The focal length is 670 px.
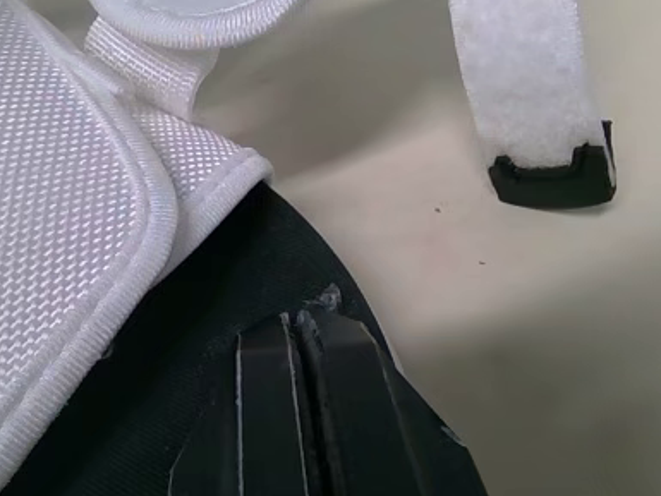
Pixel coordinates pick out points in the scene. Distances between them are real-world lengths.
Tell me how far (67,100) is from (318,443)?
0.231ft

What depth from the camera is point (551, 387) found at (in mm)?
113

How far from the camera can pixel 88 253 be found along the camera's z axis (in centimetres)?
8.8

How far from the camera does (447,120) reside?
0.154 meters

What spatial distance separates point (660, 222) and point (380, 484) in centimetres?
9.5

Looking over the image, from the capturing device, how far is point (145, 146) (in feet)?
0.335

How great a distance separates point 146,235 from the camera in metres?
0.091

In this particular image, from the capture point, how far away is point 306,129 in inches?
6.14

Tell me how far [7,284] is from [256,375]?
0.037 metres

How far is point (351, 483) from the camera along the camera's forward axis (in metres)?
0.061

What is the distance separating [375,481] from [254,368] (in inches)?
0.91

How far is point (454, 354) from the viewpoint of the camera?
0.119 metres

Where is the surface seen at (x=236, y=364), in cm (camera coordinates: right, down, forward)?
(-1.2, 1.5, 8.2)

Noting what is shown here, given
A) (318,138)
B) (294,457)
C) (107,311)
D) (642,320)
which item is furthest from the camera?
(318,138)

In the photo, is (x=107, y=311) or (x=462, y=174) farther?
(x=462, y=174)

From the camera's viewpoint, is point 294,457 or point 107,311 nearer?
point 294,457

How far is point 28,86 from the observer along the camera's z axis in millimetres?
104

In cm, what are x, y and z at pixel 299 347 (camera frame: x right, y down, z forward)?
(-0.4, 1.3, 8.7)

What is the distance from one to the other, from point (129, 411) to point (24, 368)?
1.7 cm

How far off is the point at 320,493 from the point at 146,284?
40mm

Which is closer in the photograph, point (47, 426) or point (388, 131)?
point (47, 426)

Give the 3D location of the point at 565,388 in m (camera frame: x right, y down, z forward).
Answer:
(0.038, 0.023, 0.112)

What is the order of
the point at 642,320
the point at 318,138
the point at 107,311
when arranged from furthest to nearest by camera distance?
the point at 318,138 → the point at 642,320 → the point at 107,311
